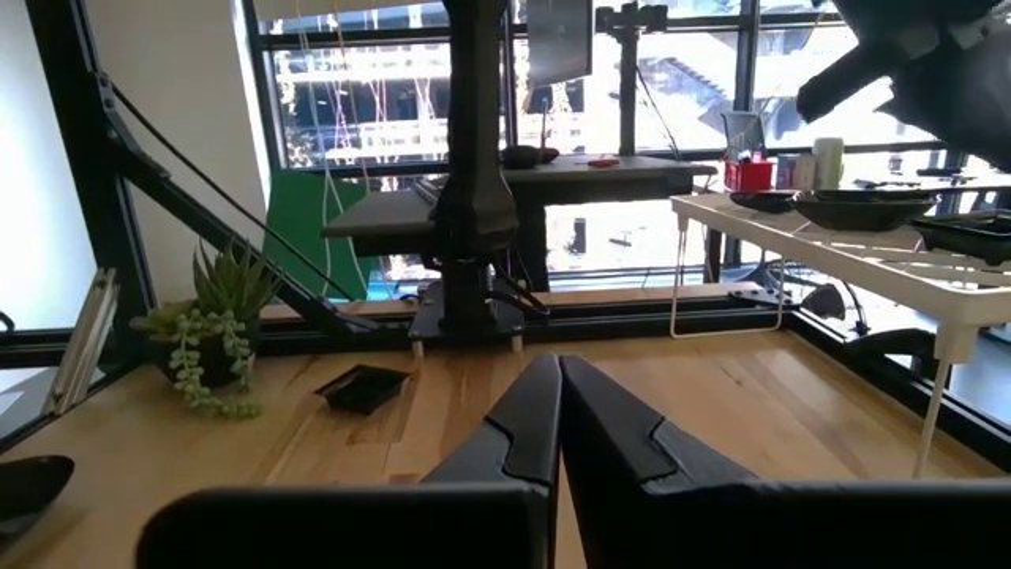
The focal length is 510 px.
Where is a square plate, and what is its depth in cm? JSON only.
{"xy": [364, 388], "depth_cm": 46.6}
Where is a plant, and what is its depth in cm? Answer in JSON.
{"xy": [214, 332], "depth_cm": 46.2}
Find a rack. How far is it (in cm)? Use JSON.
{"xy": [885, 237], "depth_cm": 34.0}
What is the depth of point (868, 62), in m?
0.257
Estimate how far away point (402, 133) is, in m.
3.071
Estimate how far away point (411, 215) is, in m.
1.029
